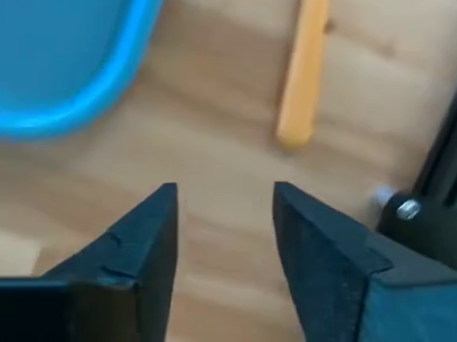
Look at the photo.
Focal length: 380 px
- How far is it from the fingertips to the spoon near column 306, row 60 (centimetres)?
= 13.6
